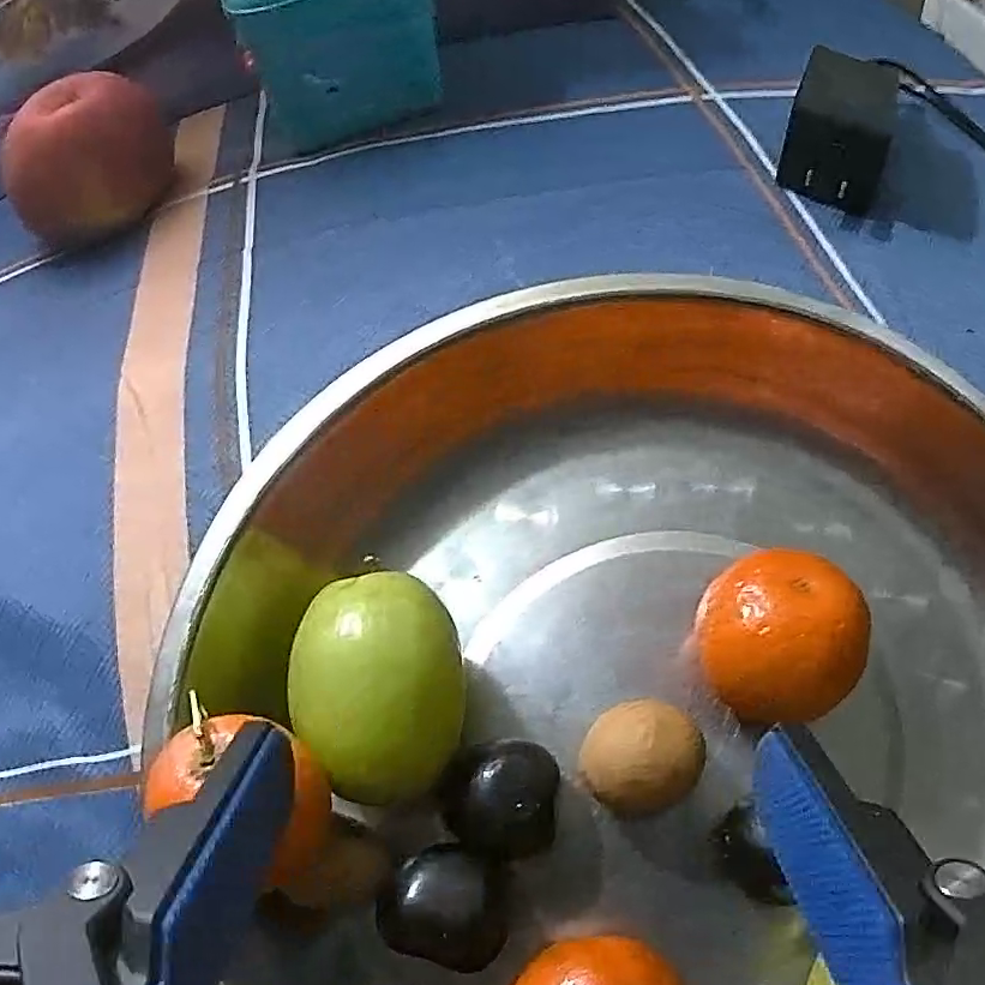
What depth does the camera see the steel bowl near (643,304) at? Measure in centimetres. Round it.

about 19 centimetres

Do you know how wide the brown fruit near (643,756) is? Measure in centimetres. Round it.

about 3 centimetres

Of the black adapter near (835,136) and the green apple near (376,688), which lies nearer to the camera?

the green apple

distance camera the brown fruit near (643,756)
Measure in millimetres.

about 147 millimetres

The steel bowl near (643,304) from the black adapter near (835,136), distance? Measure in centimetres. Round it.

about 12 centimetres

